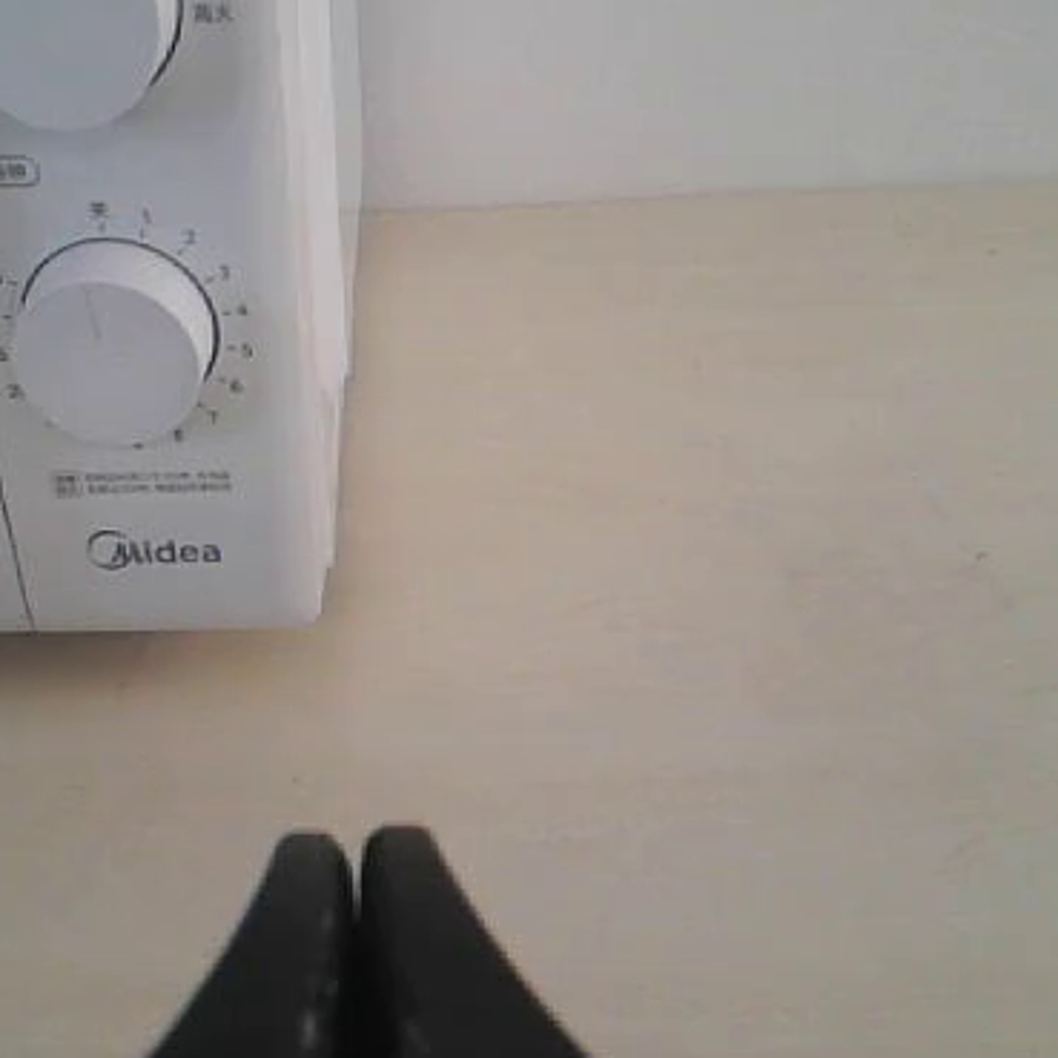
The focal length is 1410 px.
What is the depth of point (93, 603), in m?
0.39
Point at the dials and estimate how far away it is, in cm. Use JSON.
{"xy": [116, 334], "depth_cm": 31.9}
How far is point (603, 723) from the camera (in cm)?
37.8
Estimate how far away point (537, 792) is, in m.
0.36
